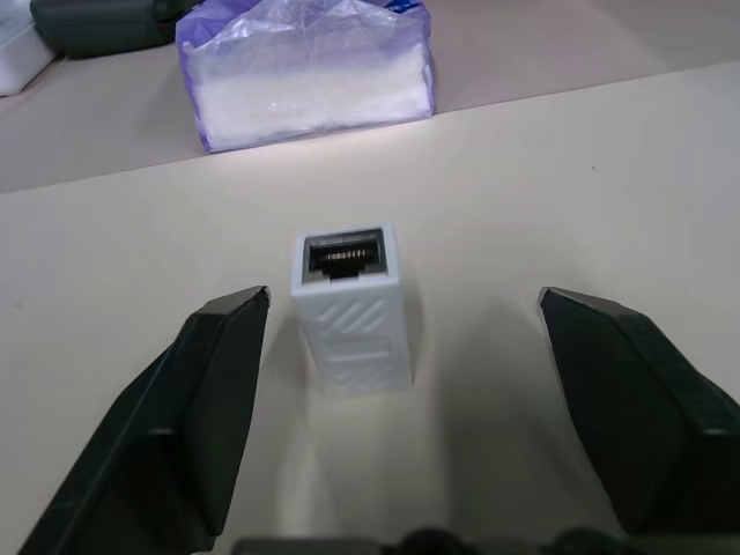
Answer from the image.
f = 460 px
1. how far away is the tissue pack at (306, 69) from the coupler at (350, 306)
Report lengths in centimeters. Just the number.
10.3
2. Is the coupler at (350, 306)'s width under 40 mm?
Yep.
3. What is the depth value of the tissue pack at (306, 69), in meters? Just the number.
0.152
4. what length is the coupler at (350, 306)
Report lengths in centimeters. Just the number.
3.5
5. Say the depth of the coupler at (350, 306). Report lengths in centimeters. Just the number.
8.4
